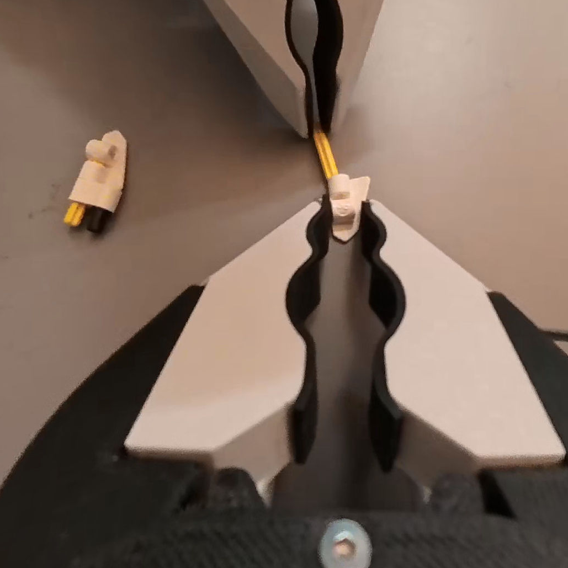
Question: Which of point <536, 526> and the small white connector at <346, 205> is the camera farther from?
Answer: the small white connector at <346, 205>

Question: Depth check: which is nearer the camera, point <102, 60> or point <446, 223>?
Answer: point <446, 223>

Question: how far away is point <142, 255> from the camera in this shot
Answer: around 16.0 centimetres

Question: Need depth of point <236, 162> from the camera.
Answer: around 16.2 centimetres

Question: Give me the direct distance from the small white connector at <346, 205> to point <142, 255>.
Answer: around 7.2 centimetres

Question: Distance of point <78, 306> from the lens?
Answer: around 15.9 centimetres

Question: Depth reading at point <547, 159>?
Answer: around 14.7 centimetres

